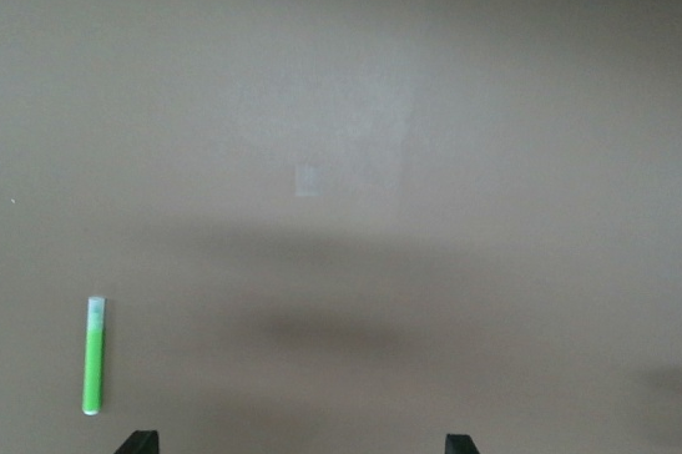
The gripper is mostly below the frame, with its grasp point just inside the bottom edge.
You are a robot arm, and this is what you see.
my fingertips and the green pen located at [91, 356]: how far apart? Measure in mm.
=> Distance is 435 mm.
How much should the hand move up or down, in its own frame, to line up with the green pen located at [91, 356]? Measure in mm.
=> It's 71 mm down in the gripper's frame.
